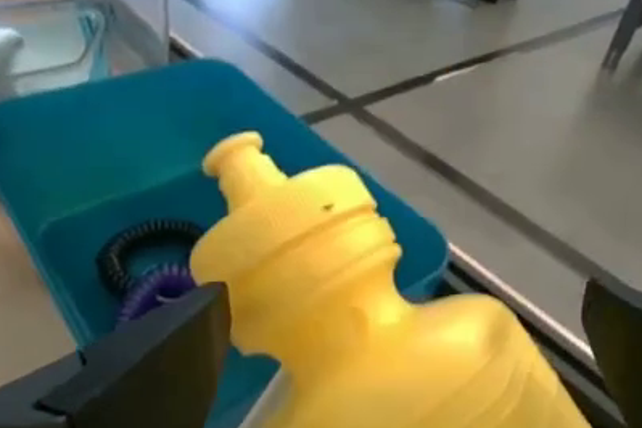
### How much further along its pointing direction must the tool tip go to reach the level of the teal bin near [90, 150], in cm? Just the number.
17.5

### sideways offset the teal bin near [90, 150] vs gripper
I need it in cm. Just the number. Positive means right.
-15.9

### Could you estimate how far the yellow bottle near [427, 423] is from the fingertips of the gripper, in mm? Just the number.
24

